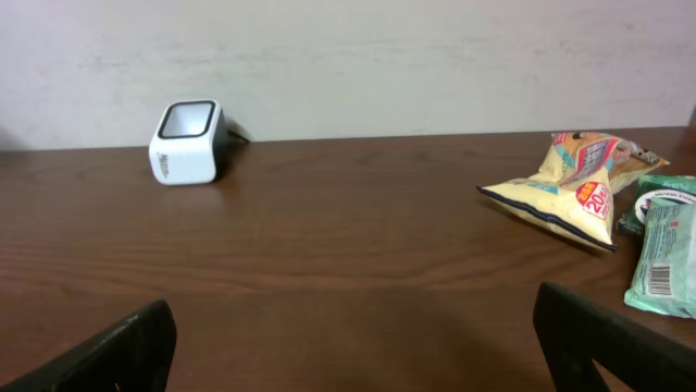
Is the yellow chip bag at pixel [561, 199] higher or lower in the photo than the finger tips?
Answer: higher
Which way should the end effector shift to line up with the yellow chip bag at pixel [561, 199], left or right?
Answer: right
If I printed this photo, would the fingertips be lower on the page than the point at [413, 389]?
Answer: no
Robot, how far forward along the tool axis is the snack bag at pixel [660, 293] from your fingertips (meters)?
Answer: 0.149 m
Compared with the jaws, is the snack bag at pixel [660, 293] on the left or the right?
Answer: right
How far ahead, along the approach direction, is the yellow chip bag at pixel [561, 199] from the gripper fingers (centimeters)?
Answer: 23.6 cm
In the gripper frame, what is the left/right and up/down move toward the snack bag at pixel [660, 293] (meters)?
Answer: right 0.248 m, down 0.114 m
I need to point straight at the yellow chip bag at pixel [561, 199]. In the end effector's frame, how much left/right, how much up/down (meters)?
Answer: right 0.208 m, down 0.074 m
